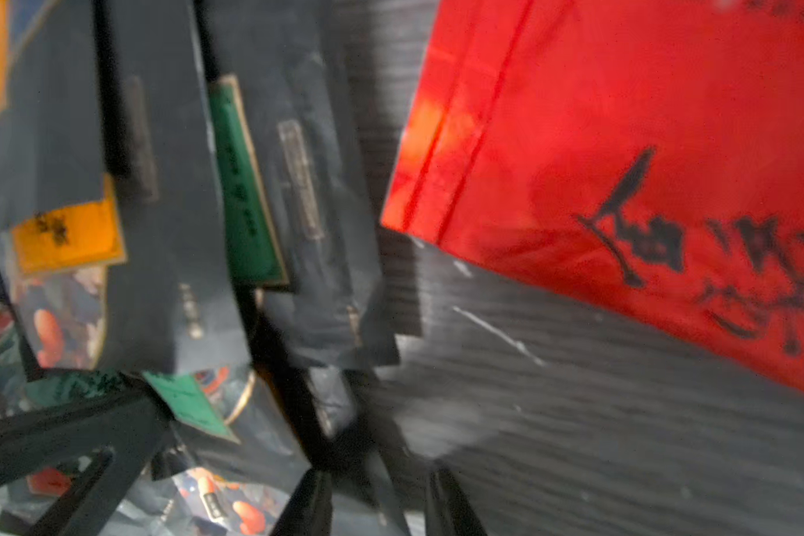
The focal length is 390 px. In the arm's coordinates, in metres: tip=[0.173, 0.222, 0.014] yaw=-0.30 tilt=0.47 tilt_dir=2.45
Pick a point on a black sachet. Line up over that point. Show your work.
Black sachet: pixel (379, 516)
Where the gripper would land: (393, 486)
Offset right in the image ≈ -0.003 m
Offset up in the image ≈ -0.009 m
Image right, in the arm's axes = (cos(yaw), sin(yaw)) = (cos(-0.30), sin(-0.30)) = (0.955, -0.296)
Image up, in the arm's axes = (-sin(yaw), cos(yaw)) = (0.296, 0.955)
Move = offset right × image right + offset up × image up = -0.003 × (0.955, -0.296) + (-0.009) × (0.296, 0.955) = (-0.006, -0.008) m
Target = tip + move = (0.173, 0.222) + (-0.006, -0.008) = (0.167, 0.214) m
Distance to move = √((-0.006)² + (-0.008)²) = 0.010 m
Lined up before moving (within 0.02 m)? 0.010 < 0.02, so yes
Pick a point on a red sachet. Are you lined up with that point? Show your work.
Red sachet: pixel (693, 153)
Where the gripper would land: (393, 486)
Offset right in the image ≈ 0.044 m
Offset up in the image ≈ 0.073 m
Image right, in the arm's axes = (cos(yaw), sin(yaw)) = (cos(-0.30), sin(-0.30)) = (0.955, -0.296)
Image up, in the arm's axes = (-sin(yaw), cos(yaw)) = (0.296, 0.955)
Move = offset right × image right + offset up × image up = 0.044 × (0.955, -0.296) + 0.073 × (0.296, 0.955) = (0.064, 0.057) m
Target = tip + move = (0.173, 0.222) + (0.064, 0.057) = (0.237, 0.279) m
Distance to move = √(0.064² + 0.057²) = 0.086 m
Lined up (within 0.02 m)? 0.086 ≥ 0.02, so no
